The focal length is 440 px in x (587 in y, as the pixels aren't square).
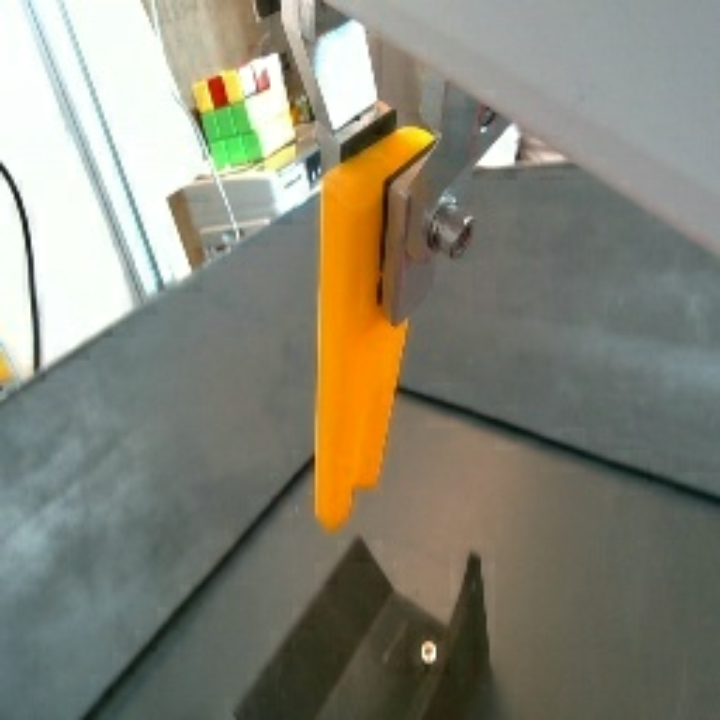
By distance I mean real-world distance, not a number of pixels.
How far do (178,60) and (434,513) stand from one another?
272.7cm

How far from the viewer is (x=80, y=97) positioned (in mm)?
467

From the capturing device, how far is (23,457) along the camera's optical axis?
0.36 meters

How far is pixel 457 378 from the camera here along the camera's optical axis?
466mm

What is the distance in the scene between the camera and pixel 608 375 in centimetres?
37.4

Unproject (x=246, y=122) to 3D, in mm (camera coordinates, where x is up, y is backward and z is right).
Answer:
(486, -1180, -284)

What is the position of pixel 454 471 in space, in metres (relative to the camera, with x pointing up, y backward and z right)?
(-0.075, -0.407, 0.095)

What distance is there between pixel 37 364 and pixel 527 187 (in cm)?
53.9

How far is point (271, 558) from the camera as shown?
0.39 m

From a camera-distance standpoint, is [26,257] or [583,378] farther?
[26,257]

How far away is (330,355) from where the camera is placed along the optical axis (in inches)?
6.32

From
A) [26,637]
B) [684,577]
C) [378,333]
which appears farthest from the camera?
[26,637]

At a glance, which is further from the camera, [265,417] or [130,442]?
[265,417]

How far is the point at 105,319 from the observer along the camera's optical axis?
0.51 metres

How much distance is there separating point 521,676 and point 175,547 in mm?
282

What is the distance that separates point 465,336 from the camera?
1.541 ft

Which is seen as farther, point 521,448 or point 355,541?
point 521,448

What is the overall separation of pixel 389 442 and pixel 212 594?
7.80 inches

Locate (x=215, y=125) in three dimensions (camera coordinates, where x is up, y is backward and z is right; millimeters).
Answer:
(497, -1220, -380)

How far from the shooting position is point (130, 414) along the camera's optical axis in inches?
16.08

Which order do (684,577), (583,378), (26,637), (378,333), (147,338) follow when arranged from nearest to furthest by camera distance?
1. (378,333)
2. (684,577)
3. (26,637)
4. (583,378)
5. (147,338)

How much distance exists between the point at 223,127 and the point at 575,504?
1167mm

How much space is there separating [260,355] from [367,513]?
0.18 meters
